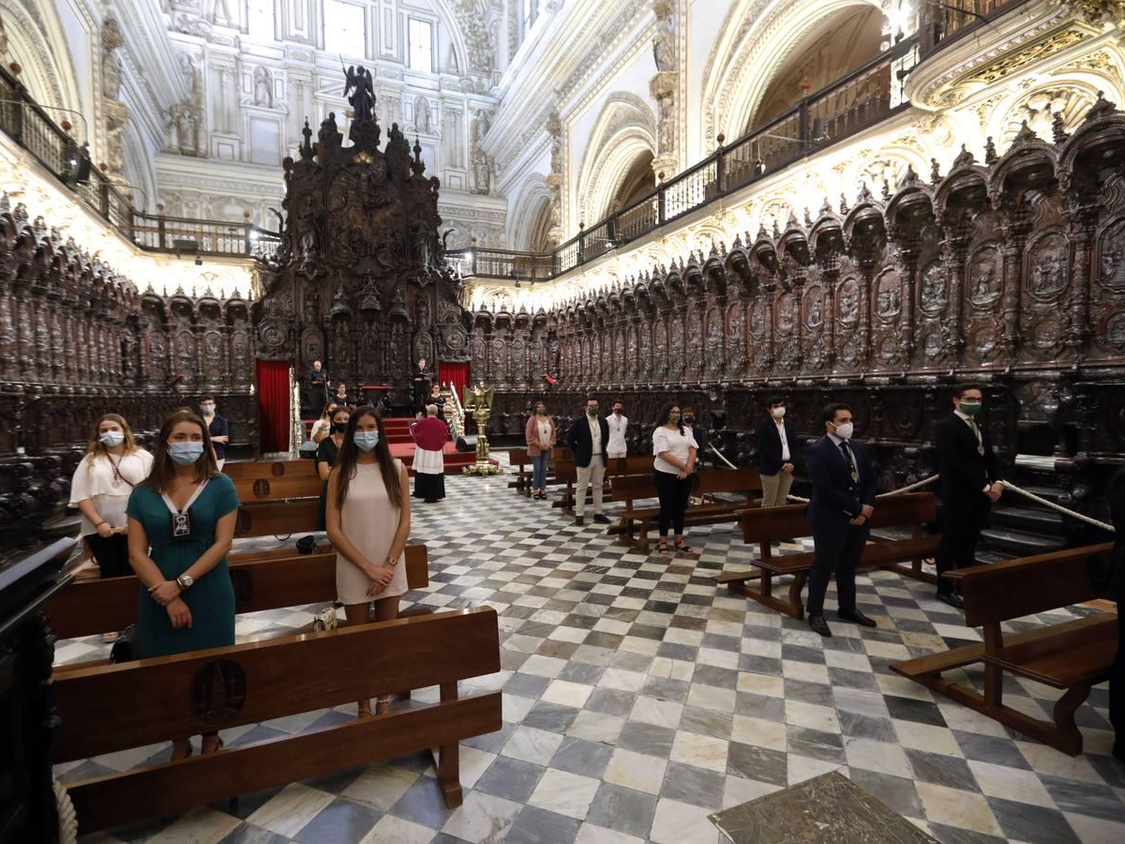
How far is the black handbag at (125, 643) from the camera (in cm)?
254.3
